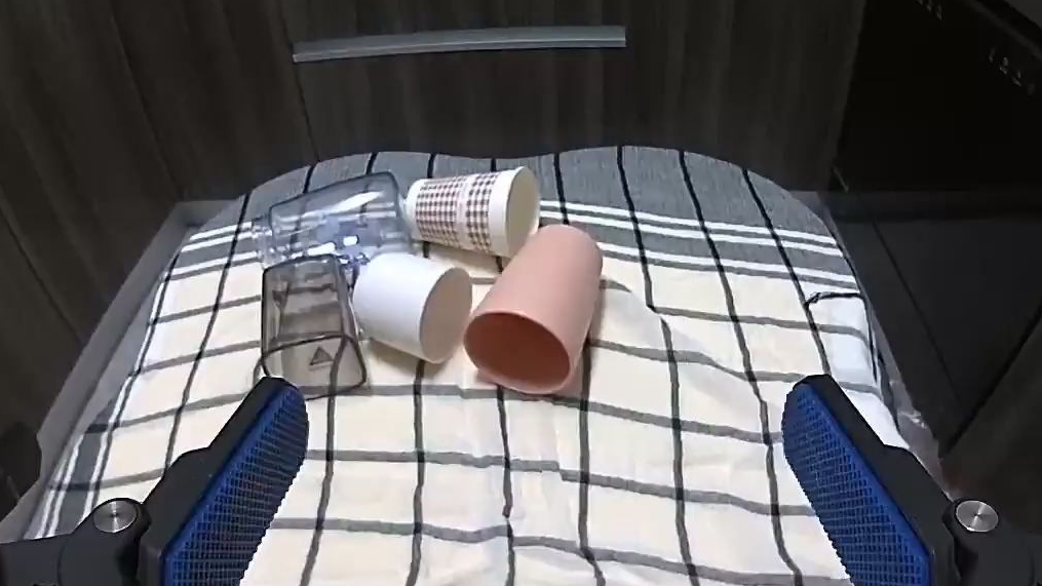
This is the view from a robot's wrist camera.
**How wide is the pink cup at x=509, y=357, for grasping purposes in mm? Leave out the unit.**
66

**Which is the more distant of the white cup at x=412, y=302 and the patterned cup at x=486, y=213?**
patterned cup

**Please determine how far apart the pink cup at x=509, y=357 and the white cup at x=412, y=302 are. Report lengths in mm. Leave out the unit.**
75

**How long does the pink cup at x=509, y=357 measure from end to end in mm? Leave out the unit.**
118

**please estimate depth for the pink cup at x=509, y=357
Report lengths in mm. Leave out the unit.**
413

